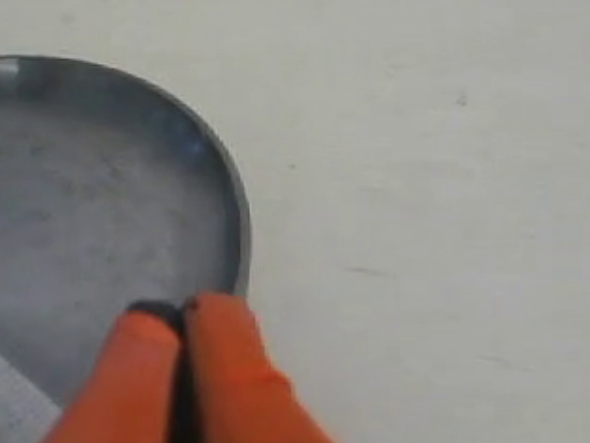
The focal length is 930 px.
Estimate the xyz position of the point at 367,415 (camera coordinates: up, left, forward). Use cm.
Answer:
(-5.9, -2.2, 30.1)

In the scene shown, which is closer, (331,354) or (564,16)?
(331,354)

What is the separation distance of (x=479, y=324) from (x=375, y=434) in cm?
5.4

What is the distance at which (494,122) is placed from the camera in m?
0.391

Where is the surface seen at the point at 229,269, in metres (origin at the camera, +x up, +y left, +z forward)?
(-0.017, 0.023, 0.327)

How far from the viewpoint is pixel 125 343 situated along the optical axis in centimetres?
10.2

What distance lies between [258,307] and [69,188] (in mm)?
100

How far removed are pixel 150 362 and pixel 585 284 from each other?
0.259m

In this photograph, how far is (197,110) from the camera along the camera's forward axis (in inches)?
16.21

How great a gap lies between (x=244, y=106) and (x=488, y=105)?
10.3cm

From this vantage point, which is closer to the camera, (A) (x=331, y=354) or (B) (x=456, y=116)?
(A) (x=331, y=354)

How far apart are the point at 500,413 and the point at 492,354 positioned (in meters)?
0.021

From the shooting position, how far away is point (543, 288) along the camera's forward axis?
0.331 meters

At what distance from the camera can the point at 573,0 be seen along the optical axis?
17.56 inches

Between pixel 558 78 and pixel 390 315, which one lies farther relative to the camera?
pixel 558 78

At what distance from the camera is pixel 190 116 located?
14.65 inches

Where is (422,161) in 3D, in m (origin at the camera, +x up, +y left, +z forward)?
(0.024, -0.050, 0.378)

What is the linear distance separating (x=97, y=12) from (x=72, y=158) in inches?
4.77

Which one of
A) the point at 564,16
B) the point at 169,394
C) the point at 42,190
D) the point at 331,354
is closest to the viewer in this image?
the point at 169,394

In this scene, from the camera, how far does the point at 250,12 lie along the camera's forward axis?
46.3 cm

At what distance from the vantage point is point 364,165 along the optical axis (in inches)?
14.92

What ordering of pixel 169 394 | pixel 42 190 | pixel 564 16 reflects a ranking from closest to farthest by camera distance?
pixel 169 394 → pixel 42 190 → pixel 564 16

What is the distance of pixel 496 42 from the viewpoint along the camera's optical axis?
429 millimetres
